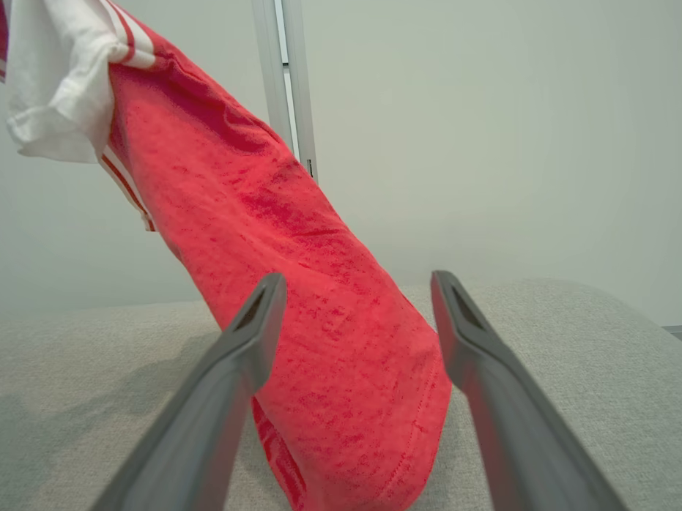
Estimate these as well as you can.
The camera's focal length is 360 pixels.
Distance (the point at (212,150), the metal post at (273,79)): 514 mm
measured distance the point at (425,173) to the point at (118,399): 598 mm
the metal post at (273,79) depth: 639 mm
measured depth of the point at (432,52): 620 mm
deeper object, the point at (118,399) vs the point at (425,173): the point at (425,173)
